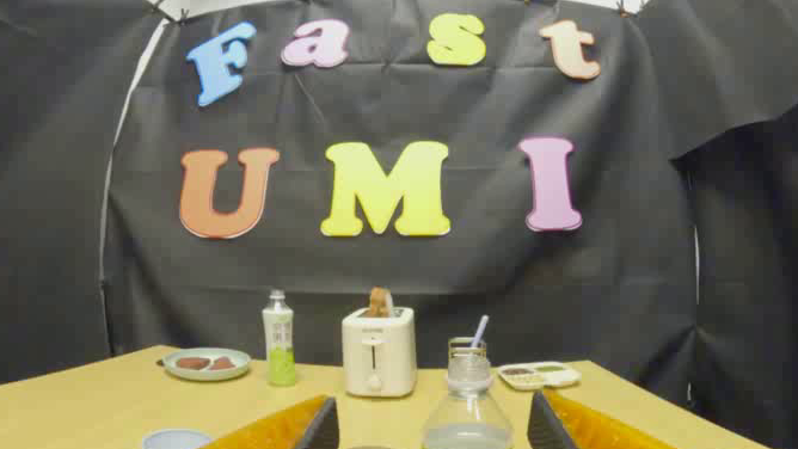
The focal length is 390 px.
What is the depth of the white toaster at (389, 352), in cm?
71.5
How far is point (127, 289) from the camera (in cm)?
87.2
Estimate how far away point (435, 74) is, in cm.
102.0
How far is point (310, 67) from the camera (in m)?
1.02
